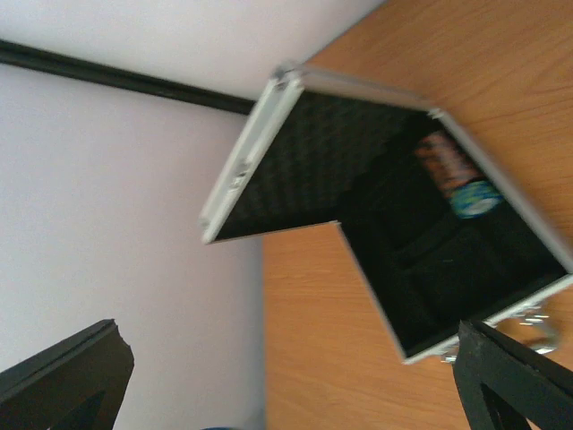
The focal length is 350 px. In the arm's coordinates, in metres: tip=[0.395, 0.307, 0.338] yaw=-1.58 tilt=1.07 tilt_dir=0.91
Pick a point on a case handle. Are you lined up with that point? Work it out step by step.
Case handle: at (534, 317)
Spot straight below the gripper: right of the image
Offset right in the image ≈ -0.064 m
Offset up in the image ≈ -0.033 m
Image right, in the arm's axes = (cos(yaw), sin(yaw)) = (cos(-1.58), sin(-1.58)) = (-0.009, -1.000)
Image up, in the arm's axes = (-sin(yaw), cos(yaw)) = (1.000, -0.009)
Move = offset right * image right + offset up * image up = -0.064 * (-0.009, -1.000) + (-0.033) * (1.000, -0.009) = (-0.032, 0.064) m
New position = tip + move = (0.395, 0.307) + (-0.032, 0.064) = (0.363, 0.371) m
Distance to move = sqrt((-0.032)^2 + 0.064^2) = 0.072 m
Lined up (within 0.02 m)? 0.072 >= 0.02, so no
